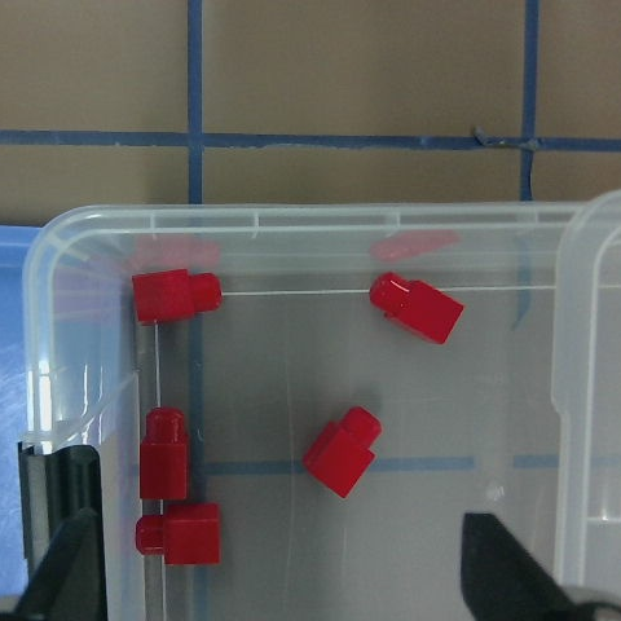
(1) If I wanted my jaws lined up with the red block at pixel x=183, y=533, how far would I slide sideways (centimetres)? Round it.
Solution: left 4
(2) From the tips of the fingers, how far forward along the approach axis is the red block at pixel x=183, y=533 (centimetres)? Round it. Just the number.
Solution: 22
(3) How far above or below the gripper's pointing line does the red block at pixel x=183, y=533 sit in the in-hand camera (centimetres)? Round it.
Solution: down 11
